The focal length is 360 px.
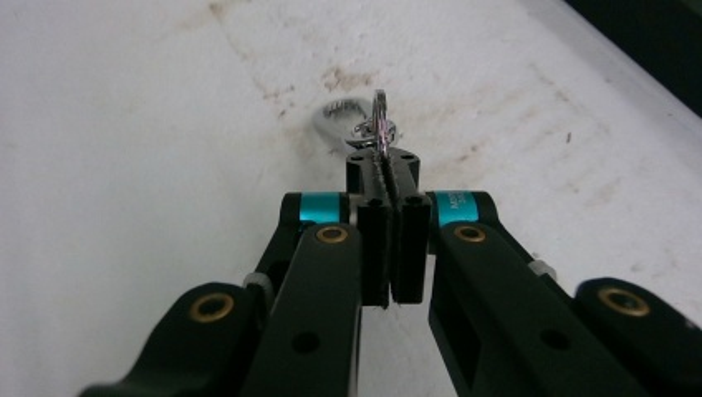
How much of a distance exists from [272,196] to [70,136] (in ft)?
0.27

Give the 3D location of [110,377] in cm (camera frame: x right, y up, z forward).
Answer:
(-7.1, -5.3, 10.6)

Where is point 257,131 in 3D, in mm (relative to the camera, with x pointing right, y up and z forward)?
(-37, 27, 144)

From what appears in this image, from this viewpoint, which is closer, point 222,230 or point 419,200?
point 419,200

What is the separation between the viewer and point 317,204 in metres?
0.09

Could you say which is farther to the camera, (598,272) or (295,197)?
(598,272)

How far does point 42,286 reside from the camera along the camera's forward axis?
11.5 cm

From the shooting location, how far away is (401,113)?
152mm

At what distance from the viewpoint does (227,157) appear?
139mm

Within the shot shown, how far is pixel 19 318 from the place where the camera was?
11.1cm

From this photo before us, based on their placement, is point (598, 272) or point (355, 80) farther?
point (355, 80)

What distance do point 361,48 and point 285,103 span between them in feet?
0.15

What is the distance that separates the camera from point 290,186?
13.5 centimetres

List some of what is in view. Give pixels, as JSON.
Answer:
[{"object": "ring", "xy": [378, 124]}]

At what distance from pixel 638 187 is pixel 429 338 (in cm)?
10.7

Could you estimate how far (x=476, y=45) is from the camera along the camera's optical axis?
172 millimetres

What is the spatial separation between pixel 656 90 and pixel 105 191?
240 millimetres

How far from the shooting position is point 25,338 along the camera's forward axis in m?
0.11
